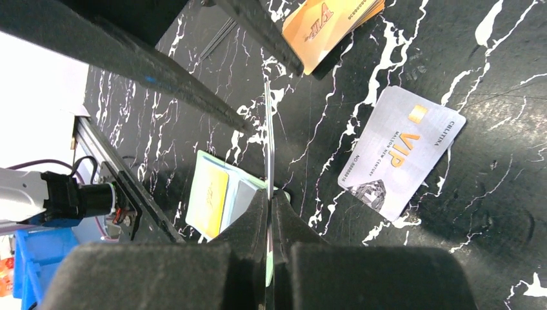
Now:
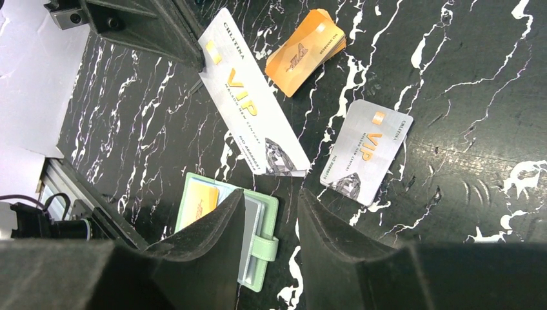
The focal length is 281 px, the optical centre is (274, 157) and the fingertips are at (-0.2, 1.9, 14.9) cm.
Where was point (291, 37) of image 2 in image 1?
out of view
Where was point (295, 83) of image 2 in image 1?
[315, 56]
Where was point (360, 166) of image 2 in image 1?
[387, 172]
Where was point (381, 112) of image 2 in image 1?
[422, 106]
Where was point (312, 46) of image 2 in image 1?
[339, 8]
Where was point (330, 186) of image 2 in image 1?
[349, 190]
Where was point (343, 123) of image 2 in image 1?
[371, 115]
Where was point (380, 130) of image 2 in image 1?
[419, 131]
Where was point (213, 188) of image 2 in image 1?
[222, 172]
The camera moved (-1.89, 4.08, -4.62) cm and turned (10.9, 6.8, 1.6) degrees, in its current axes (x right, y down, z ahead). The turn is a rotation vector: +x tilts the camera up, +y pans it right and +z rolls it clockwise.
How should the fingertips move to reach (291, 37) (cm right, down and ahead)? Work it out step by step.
Match in image 1: out of view, so can't triangulate
Depth ~ 31.3 cm
Right of the camera ~ 2.0 cm
Down from the camera ~ -13.5 cm
From the fingertips = (right, down, depth) - fingertips = (2.0, -13.5, 31.3) - (-0.2, 1.9, 14.9) = (2.2, -15.4, 16.4) cm
Would closing now pinch that exact spot? no
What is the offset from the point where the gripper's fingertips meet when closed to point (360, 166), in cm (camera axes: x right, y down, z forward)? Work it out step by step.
Match in image 1: (387, 172)
Lens distortion: small
Without the rotation = (387, 172) rotated by (-10.9, -6.8, -1.6) degrees = (353, 222)
Disparity in y = 222 - 166 = 56 px
Pixels from centre = 222 - 157 = 65 px
Depth = (focal length * move down - pixels from centre * move ahead) / disparity = (281 * 4.08 - 65 * (-4.62)) / 56 = (1146.48 - (-300.3)) / 56 = 1446.78 / 56 = 25.8 cm
Right of the camera = (x - centre x) * depth / focal length = (360 - 274) * 25.8 / 281 = 7.9 cm
Down from the camera = (y - centre y) * depth / focal length = (166 - 157) * 25.8 / 281 = 0.8 cm
From the fingertips = (right, down, depth) - fingertips = (7.9, 0.8, 25.8) - (-0.2, 1.9, 14.9) = (8.1, -1.1, 10.9) cm
Would closing now pinch that exact spot? no
